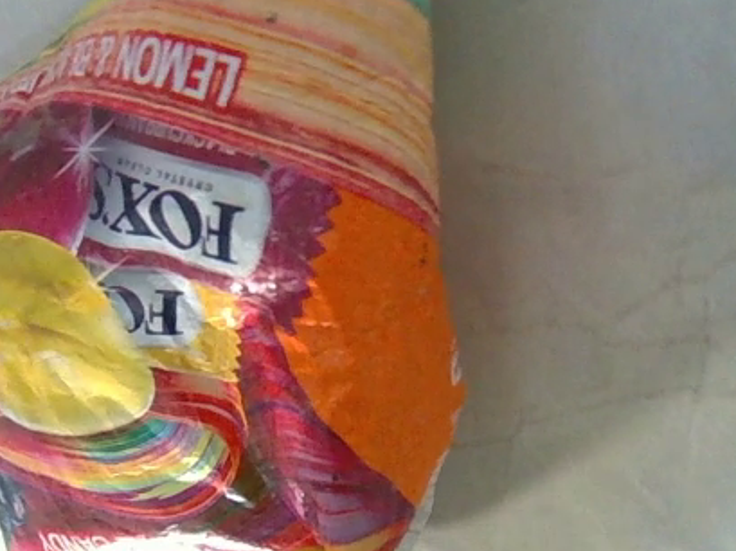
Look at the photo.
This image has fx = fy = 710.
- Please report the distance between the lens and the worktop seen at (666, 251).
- about 0.088 metres
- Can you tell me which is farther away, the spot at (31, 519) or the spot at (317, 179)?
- the spot at (31, 519)
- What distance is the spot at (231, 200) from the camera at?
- about 0.076 metres
